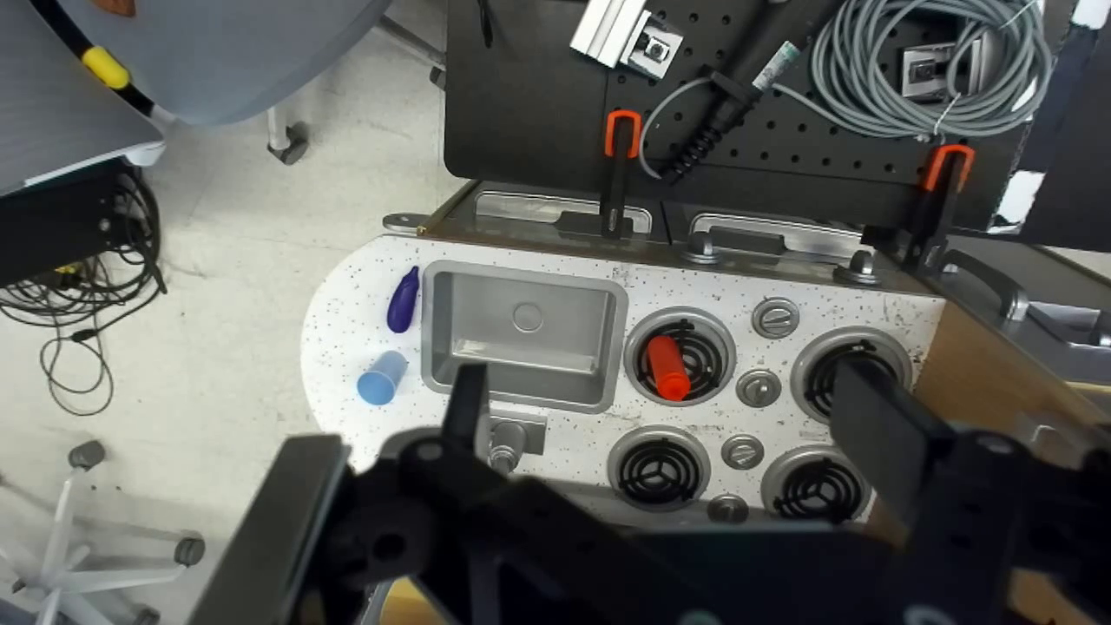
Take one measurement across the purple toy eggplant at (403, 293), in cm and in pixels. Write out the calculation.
Physical size: about 7.7 cm
Opposite edges: (396, 332), (408, 271)
Size in the image = sqrt((408 - 396)^2 + (332 - 271)^2) = 62 px
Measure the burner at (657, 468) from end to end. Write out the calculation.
Physical size: about 12.9 cm
Opposite edges: (608, 468), (708, 468)
Size in the image = 708 - 608 = 100 px
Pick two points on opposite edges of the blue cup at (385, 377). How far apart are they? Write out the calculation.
Physical size: about 7.4 cm
Opposite edges: (364, 400), (404, 358)
Size in the image = sqrt((404 - 364)^2 + (400 - 358)^2) = 58 px
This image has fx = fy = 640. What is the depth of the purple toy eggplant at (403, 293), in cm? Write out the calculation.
Depth = focal length * physical size / size in the image = 640 * 7.7 / 62 = 79.5 cm
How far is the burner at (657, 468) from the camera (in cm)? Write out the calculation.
Depth = focal length * physical size / size in the image = 640 * 12.9 / 100 = 82.6 cm
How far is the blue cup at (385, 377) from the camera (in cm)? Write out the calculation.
Depth = focal length * physical size / size in the image = 640 * 7.4 / 58 = 81.7 cm
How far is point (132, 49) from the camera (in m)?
0.803
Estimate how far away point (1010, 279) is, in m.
0.700
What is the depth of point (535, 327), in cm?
85.7
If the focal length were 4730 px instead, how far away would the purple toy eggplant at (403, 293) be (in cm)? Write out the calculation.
Depth = focal length * physical size / size in the image = 4730 * 7.7 / 62 = 587.4 cm
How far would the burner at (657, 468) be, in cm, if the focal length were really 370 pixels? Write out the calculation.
Depth = focal length * physical size / size in the image = 370 * 12.9 / 100 = 47.7 cm
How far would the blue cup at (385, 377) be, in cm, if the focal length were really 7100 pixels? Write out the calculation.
Depth = focal length * physical size / size in the image = 7100 * 7.4 / 58 = 905.9 cm
